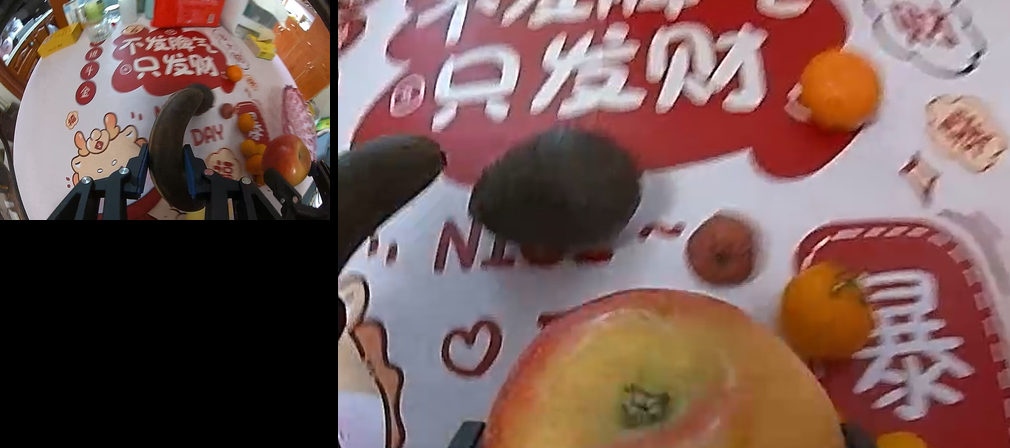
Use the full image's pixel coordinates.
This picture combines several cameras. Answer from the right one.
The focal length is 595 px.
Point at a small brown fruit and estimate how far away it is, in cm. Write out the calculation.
Position in the image: (724, 247)
Edge pixels: (684, 250), (763, 250)
Span in the image = 763 - 684 = 79 px
Physical span ≈ 3.3 cm
Distance from the camera = focal length * physical span / span in the image = 595 * 3.3 / 79 = 24.9 cm
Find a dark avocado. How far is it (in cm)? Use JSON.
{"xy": [556, 189], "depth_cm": 24.4}
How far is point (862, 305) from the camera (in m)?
0.22
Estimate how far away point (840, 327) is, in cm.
22.3
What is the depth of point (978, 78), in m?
0.32
